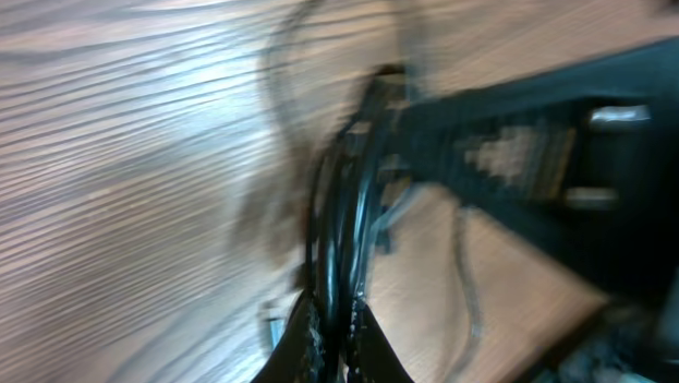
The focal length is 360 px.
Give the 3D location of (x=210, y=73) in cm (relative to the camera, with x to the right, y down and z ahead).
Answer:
(-7.4, -6.8, 20.4)

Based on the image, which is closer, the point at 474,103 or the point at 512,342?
the point at 474,103

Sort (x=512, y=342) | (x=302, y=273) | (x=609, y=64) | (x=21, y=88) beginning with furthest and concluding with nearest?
(x=512, y=342) > (x=302, y=273) > (x=21, y=88) > (x=609, y=64)

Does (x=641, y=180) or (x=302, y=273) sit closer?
(x=641, y=180)

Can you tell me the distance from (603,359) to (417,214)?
23.9 centimetres

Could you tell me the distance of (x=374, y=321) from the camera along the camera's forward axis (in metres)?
0.080

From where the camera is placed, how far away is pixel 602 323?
339mm

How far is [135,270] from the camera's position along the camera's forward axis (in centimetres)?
19.6

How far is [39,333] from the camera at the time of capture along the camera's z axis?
18.1 centimetres

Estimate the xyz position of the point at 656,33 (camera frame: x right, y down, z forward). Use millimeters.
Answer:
(334, -167, 370)

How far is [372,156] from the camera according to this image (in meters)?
0.100

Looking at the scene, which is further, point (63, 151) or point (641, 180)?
point (63, 151)

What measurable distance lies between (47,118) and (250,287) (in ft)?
0.458

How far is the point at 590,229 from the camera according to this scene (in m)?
0.079

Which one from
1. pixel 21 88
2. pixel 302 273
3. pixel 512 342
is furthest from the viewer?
pixel 512 342

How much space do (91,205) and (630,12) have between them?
1.606ft

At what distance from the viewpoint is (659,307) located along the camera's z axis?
0.230ft

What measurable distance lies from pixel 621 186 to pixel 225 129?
189mm

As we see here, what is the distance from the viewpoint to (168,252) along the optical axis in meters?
0.202

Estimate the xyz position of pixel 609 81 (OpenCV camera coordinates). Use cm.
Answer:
(5.7, -2.3, 7.4)

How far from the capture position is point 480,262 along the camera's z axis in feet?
0.966

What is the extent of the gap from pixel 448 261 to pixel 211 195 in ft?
0.607

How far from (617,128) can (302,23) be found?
192 millimetres
